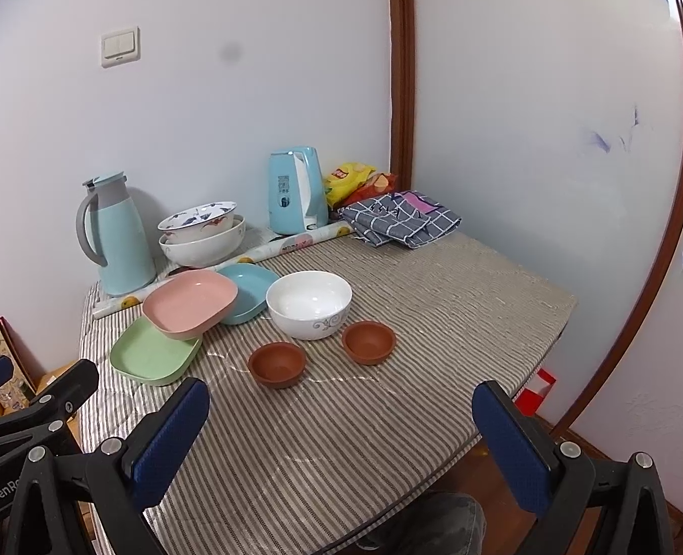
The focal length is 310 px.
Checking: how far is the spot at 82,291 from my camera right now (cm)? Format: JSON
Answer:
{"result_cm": 55.5}
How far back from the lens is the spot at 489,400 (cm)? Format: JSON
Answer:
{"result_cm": 9.4}
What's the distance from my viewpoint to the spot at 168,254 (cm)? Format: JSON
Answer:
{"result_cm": 54.7}
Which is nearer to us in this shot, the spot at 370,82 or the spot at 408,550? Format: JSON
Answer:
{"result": "spot at 408,550"}
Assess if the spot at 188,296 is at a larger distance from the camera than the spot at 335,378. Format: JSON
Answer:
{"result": true}
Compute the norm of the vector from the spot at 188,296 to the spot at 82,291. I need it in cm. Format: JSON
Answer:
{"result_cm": 38.2}
